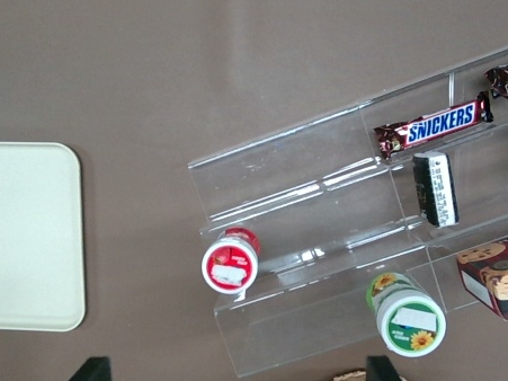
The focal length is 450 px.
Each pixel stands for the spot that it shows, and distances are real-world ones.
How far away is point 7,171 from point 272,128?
36.0 centimetres

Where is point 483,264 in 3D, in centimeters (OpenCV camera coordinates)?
(20.2, 6.5, 38.5)

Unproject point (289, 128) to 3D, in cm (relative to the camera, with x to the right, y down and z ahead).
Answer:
(4.5, -7.7, 56.4)

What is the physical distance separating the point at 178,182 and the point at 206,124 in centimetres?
8.3

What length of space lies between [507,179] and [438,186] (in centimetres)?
18.6

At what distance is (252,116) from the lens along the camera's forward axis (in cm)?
57.0

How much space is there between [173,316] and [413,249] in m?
0.334

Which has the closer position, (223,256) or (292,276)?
(223,256)

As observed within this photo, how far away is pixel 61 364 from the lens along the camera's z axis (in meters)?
0.635

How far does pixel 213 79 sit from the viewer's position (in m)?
0.572

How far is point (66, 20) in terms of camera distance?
58.5 cm

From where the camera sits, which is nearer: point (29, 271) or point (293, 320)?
point (293, 320)

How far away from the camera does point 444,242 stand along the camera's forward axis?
1.638 ft

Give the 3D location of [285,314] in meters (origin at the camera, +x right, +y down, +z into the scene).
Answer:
(0.038, 0.149, 0.528)

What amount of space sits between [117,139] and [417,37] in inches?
15.58

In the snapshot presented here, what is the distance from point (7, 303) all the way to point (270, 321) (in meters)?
0.376

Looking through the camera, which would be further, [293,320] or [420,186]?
[293,320]

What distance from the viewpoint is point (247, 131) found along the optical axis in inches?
22.54

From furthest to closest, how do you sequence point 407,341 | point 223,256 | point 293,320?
point 293,320 → point 223,256 → point 407,341

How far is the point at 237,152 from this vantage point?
57.3 cm

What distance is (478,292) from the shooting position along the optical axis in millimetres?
386

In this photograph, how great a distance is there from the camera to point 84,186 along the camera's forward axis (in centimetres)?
60.3

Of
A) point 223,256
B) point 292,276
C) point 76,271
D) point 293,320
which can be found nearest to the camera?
point 223,256
